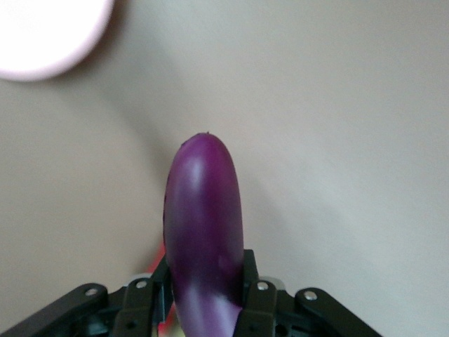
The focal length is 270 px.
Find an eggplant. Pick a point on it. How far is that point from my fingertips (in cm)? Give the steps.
Where the fingertips would meet: at (209, 274), depth ~ 16.4 cm
Eggplant: at (203, 229), depth ~ 11.4 cm
Ahead = object depth - fingertip depth = 11.4 - 16.4 = -5.0 cm
Right of the fingertips ~ 0.1 cm
Down from the fingertips ~ -3.8 cm
Straight-line distance = sqrt(ahead**2 + right**2 + down**2) = sqrt((-5.0)**2 + 0.1**2 + (-3.8)**2) = 6.3 cm
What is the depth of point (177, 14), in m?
0.26
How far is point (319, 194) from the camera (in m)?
0.31
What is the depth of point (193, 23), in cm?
26.3
